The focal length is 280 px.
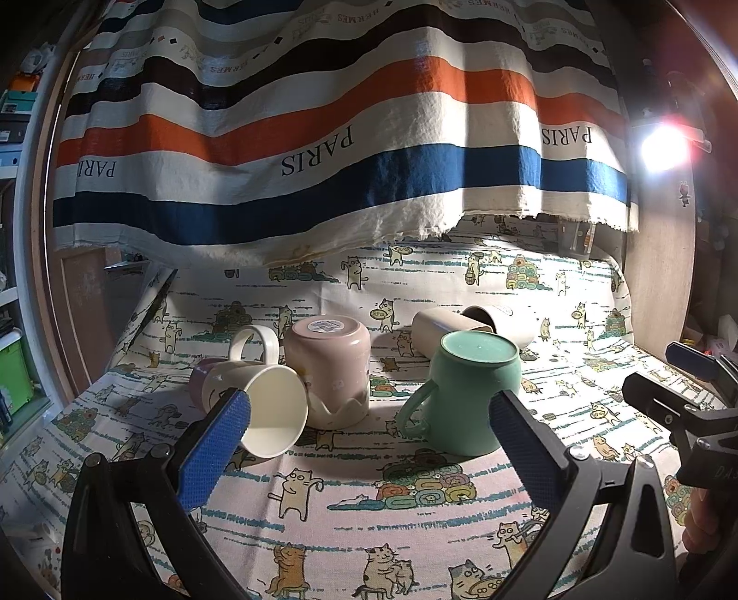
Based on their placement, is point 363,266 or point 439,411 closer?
point 439,411

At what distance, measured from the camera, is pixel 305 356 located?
0.23 m

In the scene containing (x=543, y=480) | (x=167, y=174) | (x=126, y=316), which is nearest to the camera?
(x=543, y=480)

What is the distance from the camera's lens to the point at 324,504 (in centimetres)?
16.5

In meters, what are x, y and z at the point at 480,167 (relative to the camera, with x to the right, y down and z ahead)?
(0.169, -0.211, 0.363)

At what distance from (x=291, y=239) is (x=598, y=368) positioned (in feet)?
1.64

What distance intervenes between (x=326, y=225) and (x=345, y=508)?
0.967 ft

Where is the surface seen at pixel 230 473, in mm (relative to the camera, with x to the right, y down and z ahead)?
(-111, 134, 182)

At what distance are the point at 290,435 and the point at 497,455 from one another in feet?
0.60

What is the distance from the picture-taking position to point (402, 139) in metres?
0.29

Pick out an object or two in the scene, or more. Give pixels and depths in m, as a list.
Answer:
- worktop [350, 503]: 0.167 m

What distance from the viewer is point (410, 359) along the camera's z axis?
39.3cm

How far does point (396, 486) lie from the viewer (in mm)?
183

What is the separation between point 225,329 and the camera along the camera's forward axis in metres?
0.41

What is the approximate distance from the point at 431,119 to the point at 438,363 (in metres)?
0.28

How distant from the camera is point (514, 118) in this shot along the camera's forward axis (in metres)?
0.31

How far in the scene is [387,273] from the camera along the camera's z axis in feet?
1.41

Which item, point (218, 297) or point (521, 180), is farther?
point (218, 297)
